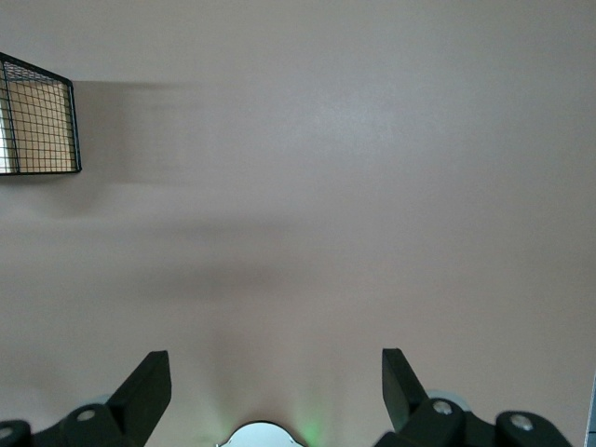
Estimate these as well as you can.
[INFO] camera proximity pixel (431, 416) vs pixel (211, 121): Pixel (431, 416)
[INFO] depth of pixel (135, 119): 624 mm
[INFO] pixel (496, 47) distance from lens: 605 mm
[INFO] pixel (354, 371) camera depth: 708 mm
